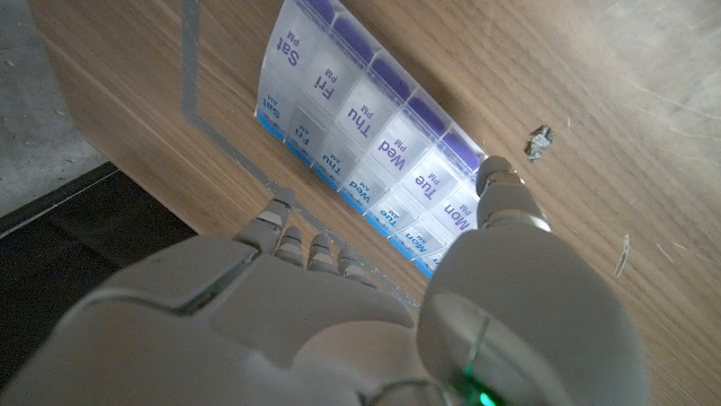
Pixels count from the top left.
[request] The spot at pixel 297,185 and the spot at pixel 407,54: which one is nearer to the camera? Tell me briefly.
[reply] the spot at pixel 407,54
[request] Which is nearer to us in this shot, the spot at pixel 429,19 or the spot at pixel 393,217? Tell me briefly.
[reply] Looks like the spot at pixel 429,19.
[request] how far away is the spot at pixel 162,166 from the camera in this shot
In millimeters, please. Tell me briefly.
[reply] Close to 367 mm.
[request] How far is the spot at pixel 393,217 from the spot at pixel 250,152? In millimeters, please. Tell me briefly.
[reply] Roughly 173 mm in a straight line.
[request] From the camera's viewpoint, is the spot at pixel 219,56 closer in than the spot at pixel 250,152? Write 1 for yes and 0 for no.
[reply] 1
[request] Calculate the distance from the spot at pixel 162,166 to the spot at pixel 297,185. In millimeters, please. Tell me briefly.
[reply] Approximately 246 mm.
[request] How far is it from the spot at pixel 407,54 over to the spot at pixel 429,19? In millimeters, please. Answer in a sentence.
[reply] That's roughly 21 mm.
